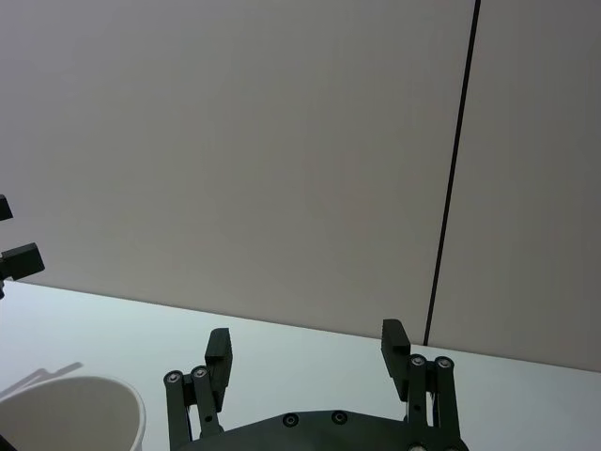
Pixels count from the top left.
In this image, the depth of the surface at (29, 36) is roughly 41.6 cm.
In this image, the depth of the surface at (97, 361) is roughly 41.1 cm.
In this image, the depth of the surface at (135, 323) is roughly 46.4 cm.
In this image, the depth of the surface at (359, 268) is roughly 40.6 cm.
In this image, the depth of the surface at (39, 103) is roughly 44.4 cm.
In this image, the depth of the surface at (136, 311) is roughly 48.3 cm.
